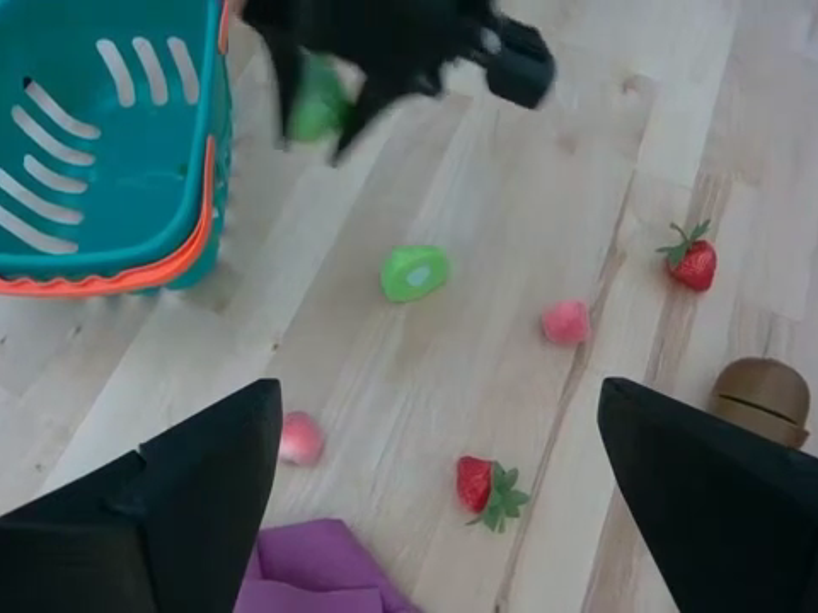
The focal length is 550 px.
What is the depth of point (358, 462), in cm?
34.6
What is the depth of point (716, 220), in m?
0.411
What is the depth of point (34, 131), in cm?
39.2
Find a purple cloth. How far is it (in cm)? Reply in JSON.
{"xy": [314, 572], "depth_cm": 30.6}
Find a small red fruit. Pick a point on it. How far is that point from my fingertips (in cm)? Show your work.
Where the fingertips would meet: pixel (447, 408), depth ≈ 11.0 cm
Small red fruit: pixel (689, 256), depth ≈ 37.5 cm
Ahead = object depth - fingertip depth = 37.5 - 11.0 = 26.5 cm
Right of the fingertips ≈ 19.0 cm
Down from the fingertips ≈ -5.7 cm
Distance = sqrt(ahead^2 + right^2 + down^2) = sqrt(26.5^2 + 19.0^2 + (-5.7)^2) = 33.1 cm
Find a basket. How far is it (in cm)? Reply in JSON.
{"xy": [82, 111], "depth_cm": 43.1}
